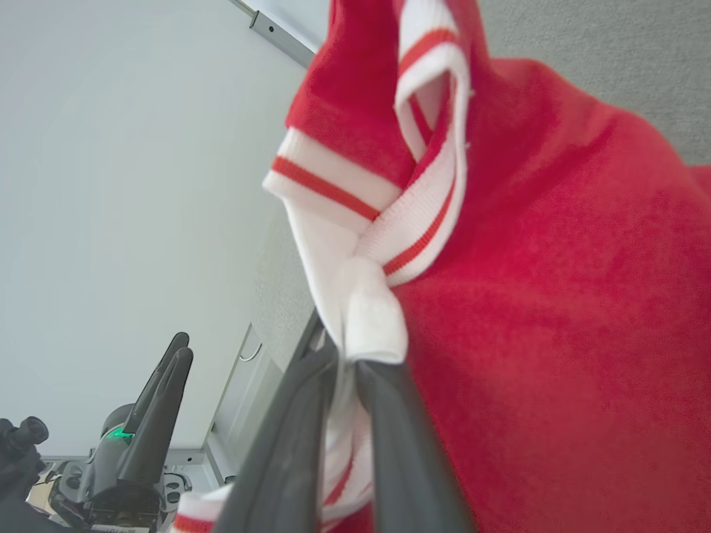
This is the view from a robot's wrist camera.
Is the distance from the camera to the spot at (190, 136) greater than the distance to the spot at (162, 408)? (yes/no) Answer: yes
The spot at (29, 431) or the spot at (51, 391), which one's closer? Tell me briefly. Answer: Closer: the spot at (29, 431)
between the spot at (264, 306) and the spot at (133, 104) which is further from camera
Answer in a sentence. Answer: The spot at (133, 104) sits farther back.
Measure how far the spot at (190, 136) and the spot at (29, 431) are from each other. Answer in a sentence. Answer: The distance is about 31 inches.
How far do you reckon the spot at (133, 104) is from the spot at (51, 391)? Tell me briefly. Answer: Best guess: 26 inches.
